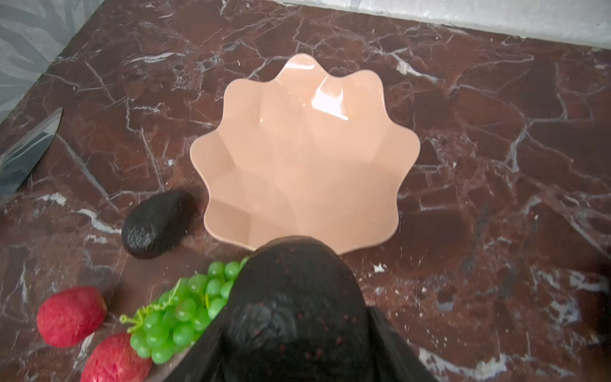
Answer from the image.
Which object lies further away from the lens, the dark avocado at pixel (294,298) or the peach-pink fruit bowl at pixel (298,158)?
The peach-pink fruit bowl.

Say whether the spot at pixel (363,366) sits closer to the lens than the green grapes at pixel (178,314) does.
Yes.

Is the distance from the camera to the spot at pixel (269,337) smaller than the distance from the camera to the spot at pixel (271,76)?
Yes.

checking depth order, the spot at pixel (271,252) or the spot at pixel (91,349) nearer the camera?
The spot at pixel (271,252).

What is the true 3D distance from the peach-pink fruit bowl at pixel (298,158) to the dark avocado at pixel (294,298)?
0.249 m.

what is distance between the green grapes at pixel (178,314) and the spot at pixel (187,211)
0.121 m.

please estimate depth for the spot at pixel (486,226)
0.259 m.

